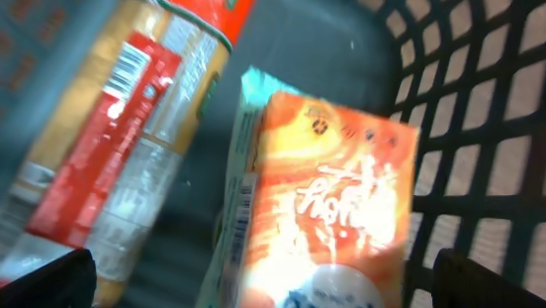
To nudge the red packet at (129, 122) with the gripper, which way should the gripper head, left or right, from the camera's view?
left

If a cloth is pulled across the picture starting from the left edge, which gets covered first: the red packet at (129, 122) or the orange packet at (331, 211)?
the red packet

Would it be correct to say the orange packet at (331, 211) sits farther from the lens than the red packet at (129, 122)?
no

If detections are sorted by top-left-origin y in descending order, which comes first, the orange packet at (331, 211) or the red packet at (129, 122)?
the orange packet

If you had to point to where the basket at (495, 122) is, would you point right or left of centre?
right

